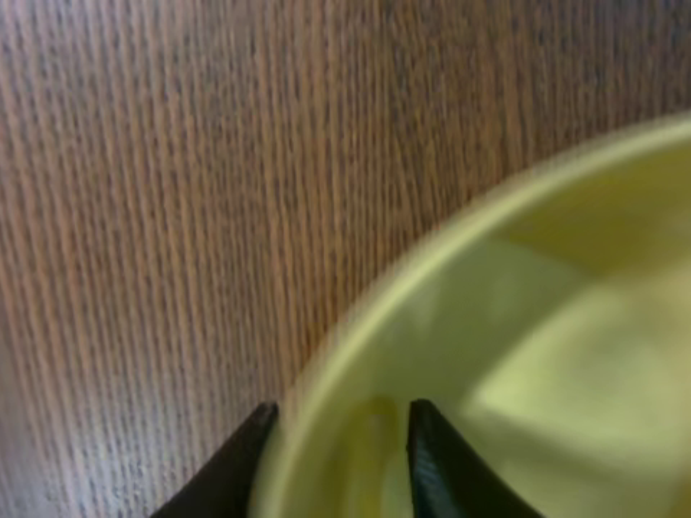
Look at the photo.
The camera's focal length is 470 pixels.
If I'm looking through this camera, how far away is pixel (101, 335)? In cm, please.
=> 10.4 cm
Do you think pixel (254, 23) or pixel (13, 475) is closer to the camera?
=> pixel (254, 23)
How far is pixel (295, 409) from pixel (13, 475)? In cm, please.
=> 7.2 cm
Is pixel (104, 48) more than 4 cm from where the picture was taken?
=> yes
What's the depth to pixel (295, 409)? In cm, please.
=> 10.4 cm
